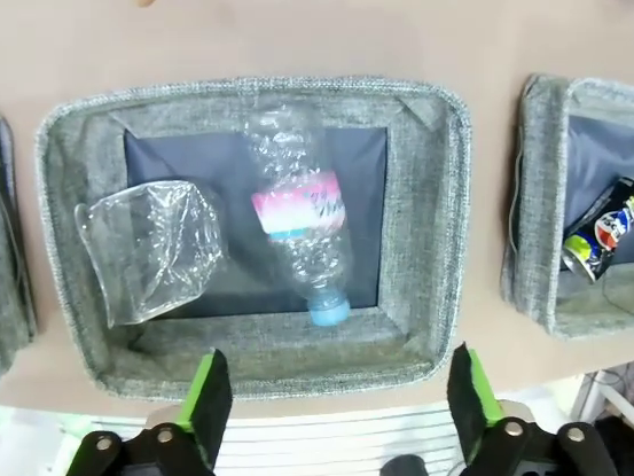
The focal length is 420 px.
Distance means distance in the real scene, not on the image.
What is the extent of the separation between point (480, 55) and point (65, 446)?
738 mm

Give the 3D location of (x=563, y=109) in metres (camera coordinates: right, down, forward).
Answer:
(0.185, -0.098, 0.265)

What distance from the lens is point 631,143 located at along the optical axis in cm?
34.2

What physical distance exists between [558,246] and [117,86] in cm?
36.9

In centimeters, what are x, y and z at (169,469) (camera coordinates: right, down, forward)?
(-3.5, 5.5, 8.4)

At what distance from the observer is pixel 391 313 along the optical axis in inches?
14.04

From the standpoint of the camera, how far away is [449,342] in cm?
29.6

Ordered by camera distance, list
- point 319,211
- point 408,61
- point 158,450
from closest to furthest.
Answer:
point 158,450, point 319,211, point 408,61

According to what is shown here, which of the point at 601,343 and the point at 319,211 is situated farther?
the point at 601,343

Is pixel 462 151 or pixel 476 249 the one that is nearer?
pixel 462 151

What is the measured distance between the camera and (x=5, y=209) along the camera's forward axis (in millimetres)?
286

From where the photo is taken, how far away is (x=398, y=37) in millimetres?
303

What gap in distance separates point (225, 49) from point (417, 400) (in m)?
0.378

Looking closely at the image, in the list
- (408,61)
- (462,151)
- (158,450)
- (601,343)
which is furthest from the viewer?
(601,343)

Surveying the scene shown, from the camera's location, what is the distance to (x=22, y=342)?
30.3 centimetres

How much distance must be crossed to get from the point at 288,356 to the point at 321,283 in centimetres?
7.9

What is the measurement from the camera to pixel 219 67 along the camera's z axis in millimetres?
297

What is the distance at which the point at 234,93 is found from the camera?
0.279 m

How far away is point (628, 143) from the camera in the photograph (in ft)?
1.120

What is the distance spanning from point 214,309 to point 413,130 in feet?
0.722

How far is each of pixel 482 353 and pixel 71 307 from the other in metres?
0.381

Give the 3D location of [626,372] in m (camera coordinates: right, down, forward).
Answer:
(1.512, 0.637, 1.546)

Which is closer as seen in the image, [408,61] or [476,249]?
[408,61]
